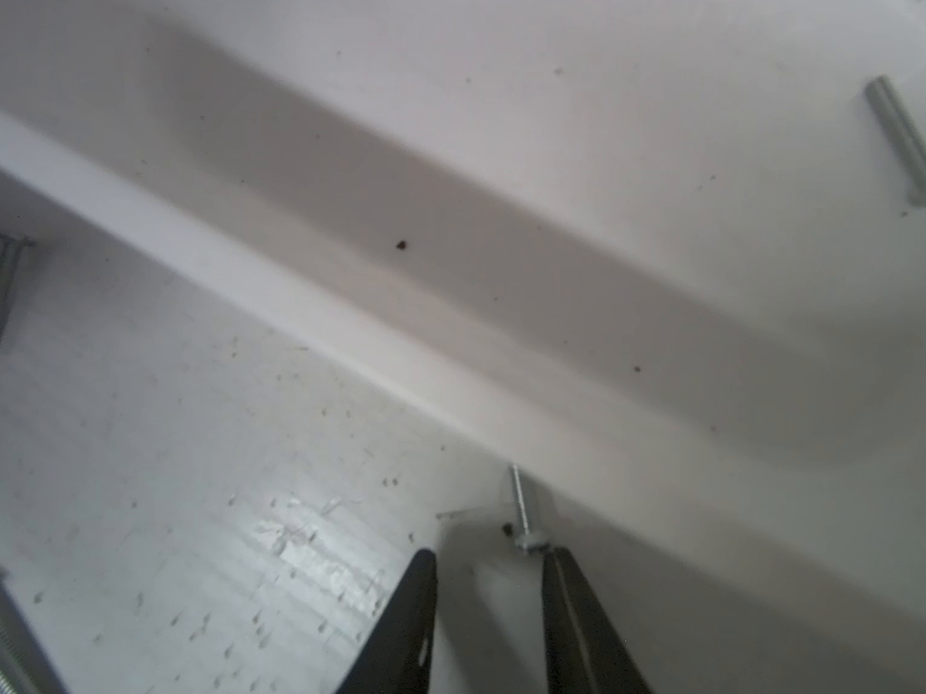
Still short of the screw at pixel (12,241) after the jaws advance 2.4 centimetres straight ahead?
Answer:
yes
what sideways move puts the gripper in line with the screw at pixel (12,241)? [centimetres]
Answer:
14 centimetres to the left, roughly.
